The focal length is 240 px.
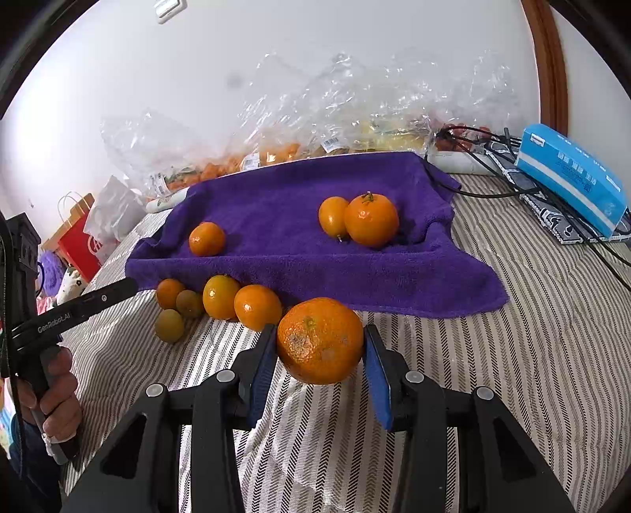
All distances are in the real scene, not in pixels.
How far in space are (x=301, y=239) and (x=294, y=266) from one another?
76mm

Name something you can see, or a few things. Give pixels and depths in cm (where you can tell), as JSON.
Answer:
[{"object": "purple towel", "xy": [300, 197], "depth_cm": 29.9}, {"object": "red paper bag", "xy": [79, 245]}, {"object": "blue tissue box", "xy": [572, 178]}]

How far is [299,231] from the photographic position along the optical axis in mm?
242

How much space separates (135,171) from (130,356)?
402mm

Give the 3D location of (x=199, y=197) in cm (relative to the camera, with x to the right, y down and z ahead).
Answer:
(-19.1, -11.2, 33.8)

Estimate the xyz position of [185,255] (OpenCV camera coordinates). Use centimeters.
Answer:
(-16.5, -1.6, 26.6)

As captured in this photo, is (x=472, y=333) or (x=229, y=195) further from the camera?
(x=229, y=195)

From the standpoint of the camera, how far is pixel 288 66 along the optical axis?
32.0 centimetres

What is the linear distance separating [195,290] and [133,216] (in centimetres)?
53.4

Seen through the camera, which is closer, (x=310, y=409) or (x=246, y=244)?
(x=310, y=409)

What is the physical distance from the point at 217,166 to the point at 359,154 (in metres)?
0.332

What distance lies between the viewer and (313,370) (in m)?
0.096

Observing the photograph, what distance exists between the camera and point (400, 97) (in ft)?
0.959

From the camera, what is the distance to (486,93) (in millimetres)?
269

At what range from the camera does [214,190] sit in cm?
35.6

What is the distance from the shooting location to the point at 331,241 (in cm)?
21.7

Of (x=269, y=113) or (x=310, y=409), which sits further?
(x=269, y=113)

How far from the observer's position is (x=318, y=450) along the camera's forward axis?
10.0cm
